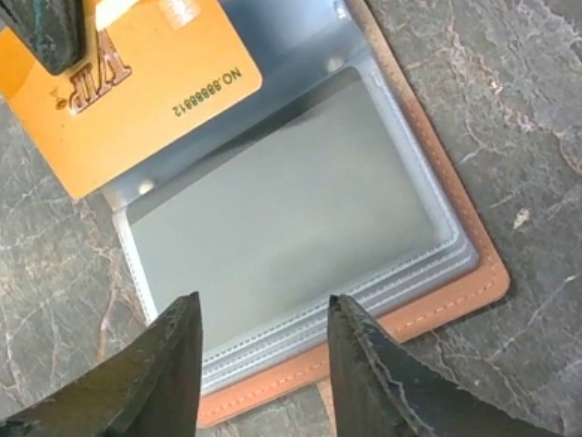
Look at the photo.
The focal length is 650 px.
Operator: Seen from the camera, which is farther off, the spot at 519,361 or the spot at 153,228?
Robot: The spot at 153,228
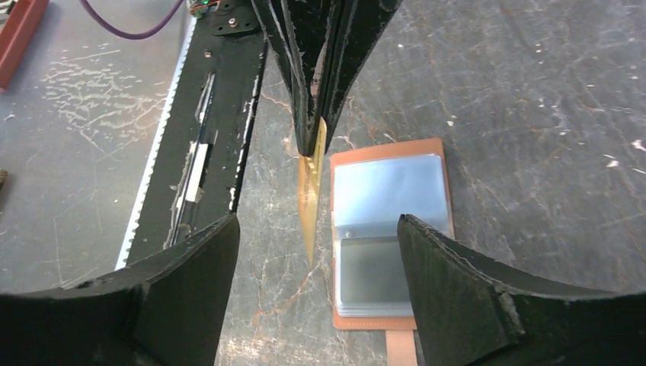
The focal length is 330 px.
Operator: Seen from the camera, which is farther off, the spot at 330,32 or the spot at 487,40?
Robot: The spot at 487,40
